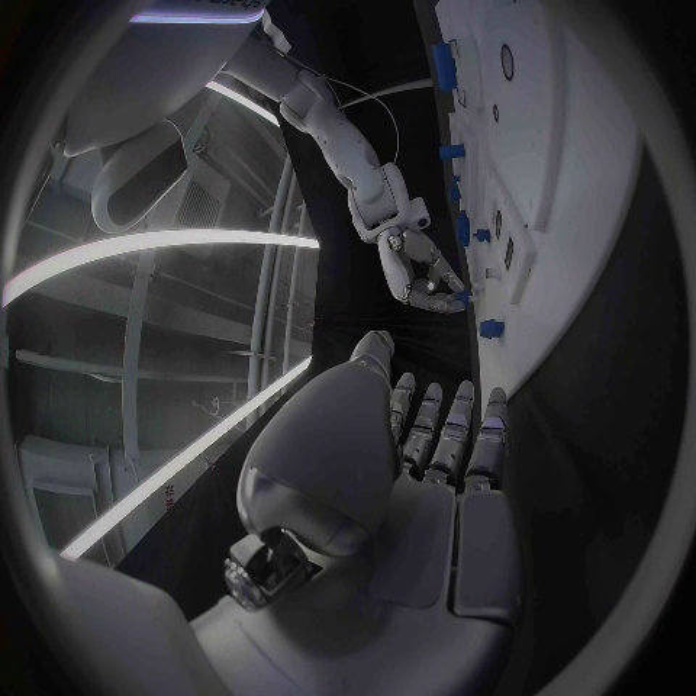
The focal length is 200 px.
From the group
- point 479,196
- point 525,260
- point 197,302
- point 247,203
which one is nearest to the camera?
point 525,260

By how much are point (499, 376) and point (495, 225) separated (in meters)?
0.10

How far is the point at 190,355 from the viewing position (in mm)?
1821

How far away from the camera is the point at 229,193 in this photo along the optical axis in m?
2.23

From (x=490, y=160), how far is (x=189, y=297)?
2.55 m

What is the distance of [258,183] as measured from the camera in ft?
8.59

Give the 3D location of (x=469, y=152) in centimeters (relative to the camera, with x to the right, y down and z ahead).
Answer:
(12.8, -17.2, 15.4)

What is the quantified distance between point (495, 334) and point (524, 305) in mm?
48

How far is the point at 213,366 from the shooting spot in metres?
2.08

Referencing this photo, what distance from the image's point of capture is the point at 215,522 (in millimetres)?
564

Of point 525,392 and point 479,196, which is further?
point 479,196

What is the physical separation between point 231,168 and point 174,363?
7.610ft

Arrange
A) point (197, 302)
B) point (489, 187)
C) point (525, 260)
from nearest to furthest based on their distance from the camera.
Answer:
point (525, 260) < point (489, 187) < point (197, 302)

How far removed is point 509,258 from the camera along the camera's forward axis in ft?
0.35

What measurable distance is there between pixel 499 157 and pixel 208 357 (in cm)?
265.6

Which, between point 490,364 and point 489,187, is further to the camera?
point 490,364

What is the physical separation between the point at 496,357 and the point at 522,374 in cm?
6.4

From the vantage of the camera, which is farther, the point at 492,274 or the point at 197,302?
the point at 197,302

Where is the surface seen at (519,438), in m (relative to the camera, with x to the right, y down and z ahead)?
(0.118, 0.050, 0.105)

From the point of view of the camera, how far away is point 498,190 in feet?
0.35

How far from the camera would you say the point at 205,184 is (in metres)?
1.88

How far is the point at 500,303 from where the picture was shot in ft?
0.48

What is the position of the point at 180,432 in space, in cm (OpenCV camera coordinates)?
(-205.3, 80.5, 177.3)
